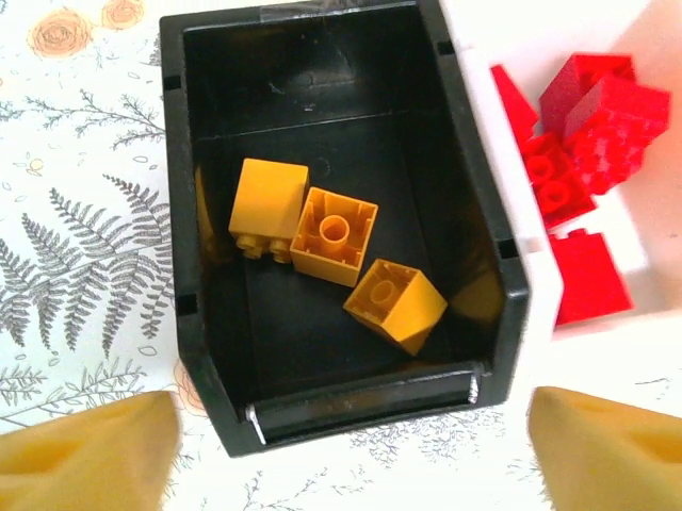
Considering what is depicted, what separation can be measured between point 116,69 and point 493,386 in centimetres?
27.8

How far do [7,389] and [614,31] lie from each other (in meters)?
0.35

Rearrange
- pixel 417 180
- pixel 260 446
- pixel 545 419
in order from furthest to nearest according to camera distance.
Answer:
pixel 417 180 → pixel 260 446 → pixel 545 419

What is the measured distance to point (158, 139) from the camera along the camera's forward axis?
24.3 centimetres

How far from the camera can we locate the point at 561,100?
224mm

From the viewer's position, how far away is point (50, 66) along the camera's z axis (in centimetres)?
25.5

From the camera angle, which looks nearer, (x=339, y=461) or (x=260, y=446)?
(x=260, y=446)

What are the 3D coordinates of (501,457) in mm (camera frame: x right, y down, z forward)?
(76, 98, 199)

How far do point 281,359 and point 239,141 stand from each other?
0.12 metres

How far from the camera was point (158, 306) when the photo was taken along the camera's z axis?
215mm

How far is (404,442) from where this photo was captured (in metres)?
0.20

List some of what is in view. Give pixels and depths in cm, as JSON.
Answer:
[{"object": "black rectangular bin", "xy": [192, 213], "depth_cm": 14.8}]

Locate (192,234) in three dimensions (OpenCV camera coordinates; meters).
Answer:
(-0.053, -0.008, 0.145)

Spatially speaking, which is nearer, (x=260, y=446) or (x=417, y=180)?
(x=260, y=446)

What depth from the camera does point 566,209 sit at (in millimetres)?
215

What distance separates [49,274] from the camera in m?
0.22

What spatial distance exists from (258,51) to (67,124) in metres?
0.14

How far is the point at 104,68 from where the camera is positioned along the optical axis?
256mm
